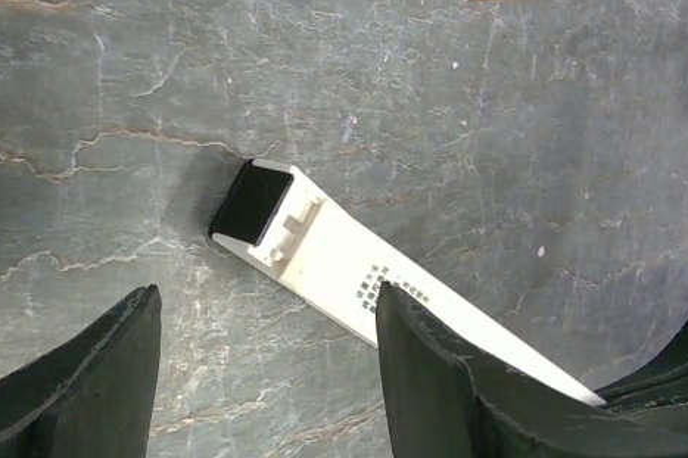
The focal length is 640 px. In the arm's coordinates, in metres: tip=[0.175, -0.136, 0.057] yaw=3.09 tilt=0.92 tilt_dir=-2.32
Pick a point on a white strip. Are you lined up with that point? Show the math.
White strip: pixel (317, 252)
Where the gripper would land if lowered vertically: (155, 259)
Error right in the picture ≈ 0.040 m
Error up in the picture ≈ 0.001 m
Picture right, in the arm's axes = (cos(yaw), sin(yaw)) = (cos(3.09), sin(3.09)) = (-0.999, 0.052)
Picture up, in the arm's axes = (-sin(yaw), cos(yaw)) = (-0.052, -0.999)
Move = error right * picture right + error up * picture up = 0.040 * (-0.999, 0.052) + 0.001 * (-0.052, -0.999) = (-0.040, 0.001) m
New position = tip + move = (0.175, -0.136) + (-0.040, 0.001) = (0.135, -0.135) m
Distance to move = sqrt((-0.040)^2 + 0.001^2) = 0.040 m
Lined up (within 0.02 m)? 0.040 >= 0.02, so no
